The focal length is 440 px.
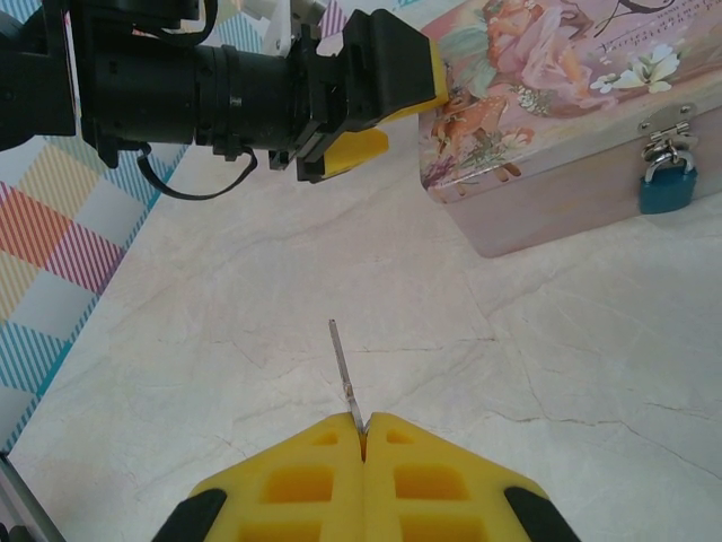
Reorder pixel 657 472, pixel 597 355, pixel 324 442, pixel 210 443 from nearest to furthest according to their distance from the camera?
pixel 324 442, pixel 657 472, pixel 597 355, pixel 210 443

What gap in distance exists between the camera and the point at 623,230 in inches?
10.60

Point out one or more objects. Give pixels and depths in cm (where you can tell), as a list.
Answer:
- thin silver key (343, 373)
- pink illustrated rectangular tin (564, 102): 23.2 cm
- pale bench (587, 339): 25.2 cm
- small blue padlock (667, 188): 23.0 cm

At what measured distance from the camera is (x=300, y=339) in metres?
0.384

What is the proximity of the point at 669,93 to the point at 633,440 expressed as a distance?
0.543 ft

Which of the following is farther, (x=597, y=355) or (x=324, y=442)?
(x=597, y=355)

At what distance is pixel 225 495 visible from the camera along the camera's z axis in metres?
0.063

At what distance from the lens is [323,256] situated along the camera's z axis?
1.378 ft

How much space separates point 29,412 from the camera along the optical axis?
0.675 metres

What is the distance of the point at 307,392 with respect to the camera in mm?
351

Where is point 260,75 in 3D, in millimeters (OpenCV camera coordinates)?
(-54, -112, 250)

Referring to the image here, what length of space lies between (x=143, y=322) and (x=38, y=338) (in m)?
0.252

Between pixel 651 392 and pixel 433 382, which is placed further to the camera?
pixel 433 382

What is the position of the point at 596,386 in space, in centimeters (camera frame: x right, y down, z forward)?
(13.0, 6.2, 23.7)

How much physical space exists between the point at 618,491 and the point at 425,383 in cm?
12.1

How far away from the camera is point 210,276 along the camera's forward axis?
0.523 m

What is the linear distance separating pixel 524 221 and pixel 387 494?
0.799ft

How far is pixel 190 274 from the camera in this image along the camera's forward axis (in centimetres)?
55.1
